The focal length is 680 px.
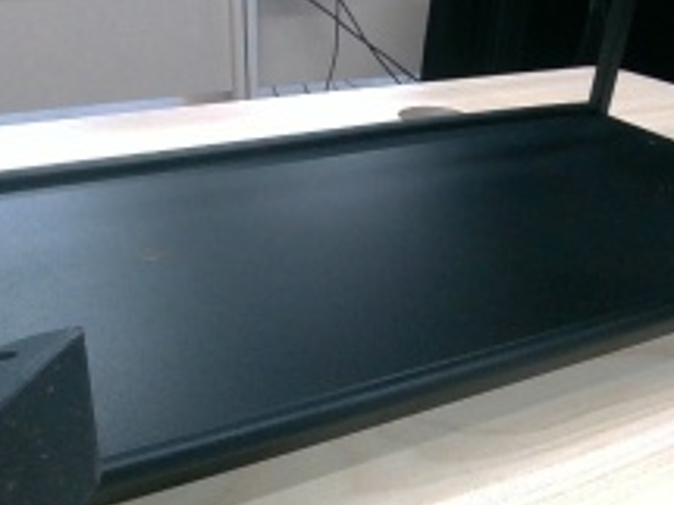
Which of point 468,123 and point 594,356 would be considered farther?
point 468,123

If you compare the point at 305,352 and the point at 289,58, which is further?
the point at 289,58

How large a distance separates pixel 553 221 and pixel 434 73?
4.166 feet

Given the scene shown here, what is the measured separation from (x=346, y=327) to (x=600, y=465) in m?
0.094

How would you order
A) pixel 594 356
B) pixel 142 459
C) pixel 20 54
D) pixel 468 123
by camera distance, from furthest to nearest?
pixel 20 54, pixel 468 123, pixel 594 356, pixel 142 459

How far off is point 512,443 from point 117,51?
1.422m

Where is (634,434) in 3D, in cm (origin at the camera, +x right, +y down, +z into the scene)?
(9.6, 5.8, 21.3)

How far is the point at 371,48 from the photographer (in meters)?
1.678

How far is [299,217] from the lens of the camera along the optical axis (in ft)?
1.052

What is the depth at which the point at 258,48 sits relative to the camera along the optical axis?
1.573 metres

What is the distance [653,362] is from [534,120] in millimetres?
261

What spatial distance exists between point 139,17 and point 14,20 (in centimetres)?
23.6

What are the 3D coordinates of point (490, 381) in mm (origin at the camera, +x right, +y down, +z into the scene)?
(51, 43, 223)

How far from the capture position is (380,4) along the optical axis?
1649 millimetres

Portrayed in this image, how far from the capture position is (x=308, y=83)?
1.660 metres

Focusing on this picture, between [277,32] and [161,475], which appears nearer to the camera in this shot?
[161,475]

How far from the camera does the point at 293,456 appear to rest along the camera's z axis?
7.93 inches

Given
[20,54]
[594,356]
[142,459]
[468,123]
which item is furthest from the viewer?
[20,54]

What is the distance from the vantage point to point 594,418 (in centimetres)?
21.9

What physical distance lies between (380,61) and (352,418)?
1.588 m

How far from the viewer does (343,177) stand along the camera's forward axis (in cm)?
36.5

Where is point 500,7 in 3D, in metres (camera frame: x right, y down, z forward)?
(0.324, -0.483, 1.379)

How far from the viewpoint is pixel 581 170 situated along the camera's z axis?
39.4cm
